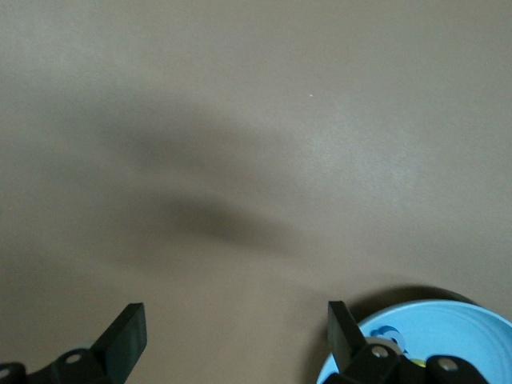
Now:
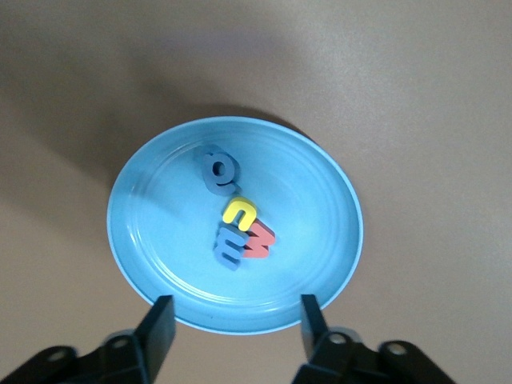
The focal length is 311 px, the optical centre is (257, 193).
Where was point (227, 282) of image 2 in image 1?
out of view
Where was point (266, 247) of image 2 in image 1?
out of view
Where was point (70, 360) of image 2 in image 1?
on the gripper
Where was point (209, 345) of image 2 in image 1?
out of view
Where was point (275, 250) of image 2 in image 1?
out of view
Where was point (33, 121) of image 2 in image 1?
[229, 350]
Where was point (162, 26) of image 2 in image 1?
[319, 253]
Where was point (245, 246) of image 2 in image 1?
out of view
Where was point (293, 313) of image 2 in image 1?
out of view
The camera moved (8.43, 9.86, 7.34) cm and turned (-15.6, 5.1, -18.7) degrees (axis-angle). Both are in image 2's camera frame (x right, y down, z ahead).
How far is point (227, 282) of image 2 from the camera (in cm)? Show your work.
Match in image 1: out of view, so can't triangulate
Estimated depth ~ 27.8 cm
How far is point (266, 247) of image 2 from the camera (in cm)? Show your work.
Match in image 1: out of view, so can't triangulate
Estimated depth ~ 25.9 cm
